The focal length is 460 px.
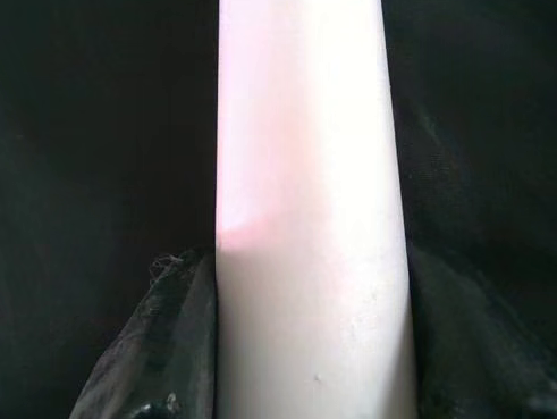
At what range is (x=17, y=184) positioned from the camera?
0.133 m

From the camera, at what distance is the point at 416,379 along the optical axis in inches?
2.81

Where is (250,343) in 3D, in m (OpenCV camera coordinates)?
(-0.005, 0.022, 0.075)

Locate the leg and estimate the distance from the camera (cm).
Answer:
[301, 179], 7.9 cm

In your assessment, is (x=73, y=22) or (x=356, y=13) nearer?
(x=356, y=13)

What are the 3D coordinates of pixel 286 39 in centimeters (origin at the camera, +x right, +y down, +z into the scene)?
(0.1, -3.1, 8.5)

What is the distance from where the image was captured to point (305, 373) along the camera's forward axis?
71 mm

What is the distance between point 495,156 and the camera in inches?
4.06

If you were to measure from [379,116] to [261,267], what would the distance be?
36mm

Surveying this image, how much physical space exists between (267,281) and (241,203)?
0.015 metres

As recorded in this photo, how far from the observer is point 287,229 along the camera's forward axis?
7.7cm

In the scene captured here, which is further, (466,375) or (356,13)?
(356,13)

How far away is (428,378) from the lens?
6.7 cm

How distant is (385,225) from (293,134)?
0.022 meters

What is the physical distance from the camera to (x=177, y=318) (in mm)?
69

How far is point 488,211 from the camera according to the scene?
101 mm

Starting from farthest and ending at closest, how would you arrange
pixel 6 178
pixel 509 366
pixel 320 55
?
pixel 6 178, pixel 320 55, pixel 509 366

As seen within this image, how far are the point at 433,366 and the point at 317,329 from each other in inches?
0.71
